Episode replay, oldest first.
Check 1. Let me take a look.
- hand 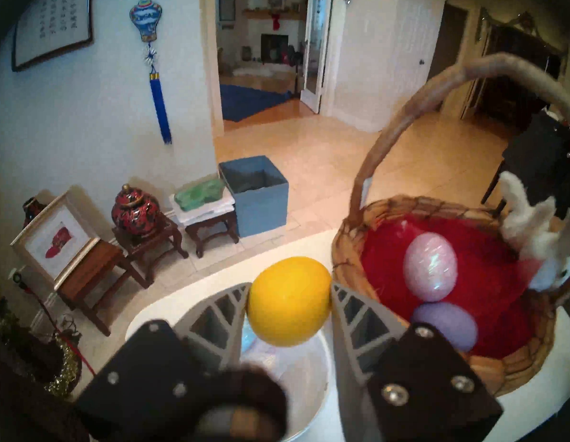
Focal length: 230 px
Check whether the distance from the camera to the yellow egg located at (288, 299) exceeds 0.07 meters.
yes
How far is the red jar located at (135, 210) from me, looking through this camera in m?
~0.95 meters
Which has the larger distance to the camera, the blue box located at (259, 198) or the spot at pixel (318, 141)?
the spot at pixel (318, 141)
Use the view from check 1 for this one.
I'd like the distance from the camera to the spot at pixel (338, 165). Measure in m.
~2.20 meters
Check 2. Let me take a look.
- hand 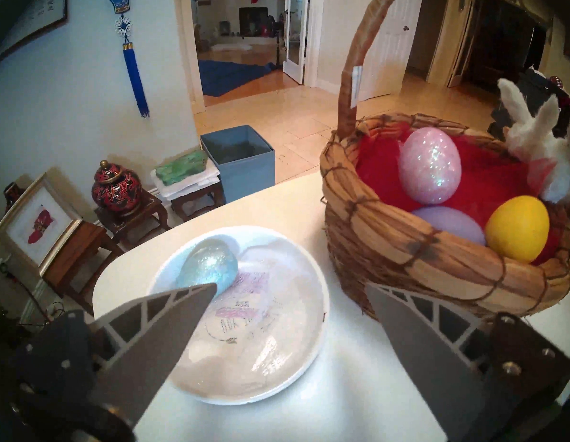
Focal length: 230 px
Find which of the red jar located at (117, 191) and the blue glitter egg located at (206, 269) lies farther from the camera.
the red jar
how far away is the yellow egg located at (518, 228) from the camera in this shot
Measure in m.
~0.11 meters
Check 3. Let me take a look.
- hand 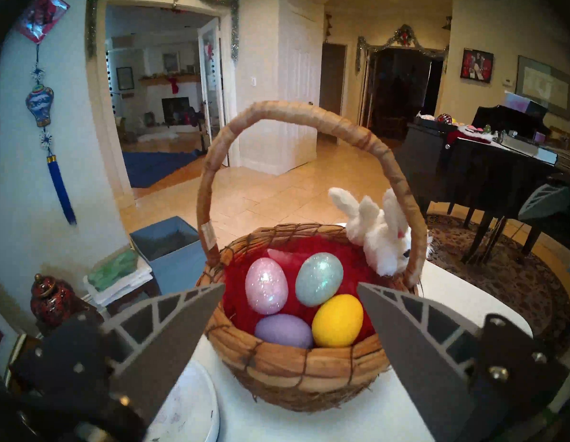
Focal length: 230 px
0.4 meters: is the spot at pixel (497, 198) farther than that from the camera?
yes
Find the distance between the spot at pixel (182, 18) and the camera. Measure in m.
~2.94 meters
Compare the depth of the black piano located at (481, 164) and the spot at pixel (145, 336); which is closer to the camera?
the spot at pixel (145, 336)
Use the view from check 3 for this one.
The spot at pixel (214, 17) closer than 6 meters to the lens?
yes
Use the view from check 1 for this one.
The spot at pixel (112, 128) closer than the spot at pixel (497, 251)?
no
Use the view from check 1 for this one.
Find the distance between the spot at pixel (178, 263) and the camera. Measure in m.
~1.26 meters
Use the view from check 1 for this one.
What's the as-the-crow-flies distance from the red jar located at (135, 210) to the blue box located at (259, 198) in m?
~0.61 meters
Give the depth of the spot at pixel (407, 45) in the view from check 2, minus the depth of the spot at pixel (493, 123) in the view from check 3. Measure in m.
1.66 meters
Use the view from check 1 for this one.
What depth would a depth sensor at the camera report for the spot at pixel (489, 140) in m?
~3.23 meters
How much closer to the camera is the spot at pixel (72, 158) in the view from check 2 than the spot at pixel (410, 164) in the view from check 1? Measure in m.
1.43 meters
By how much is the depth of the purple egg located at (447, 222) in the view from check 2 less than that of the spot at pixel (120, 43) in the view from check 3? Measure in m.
3.46 meters
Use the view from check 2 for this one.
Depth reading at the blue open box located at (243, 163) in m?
~1.20 meters
